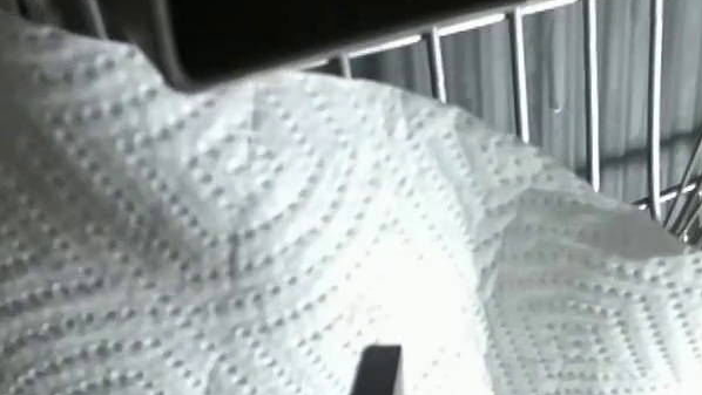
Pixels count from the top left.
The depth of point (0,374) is 6.7 inches.
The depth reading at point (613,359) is 6.9 inches.
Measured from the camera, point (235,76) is 4.9 inches away.
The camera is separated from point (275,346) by 6.8 inches.
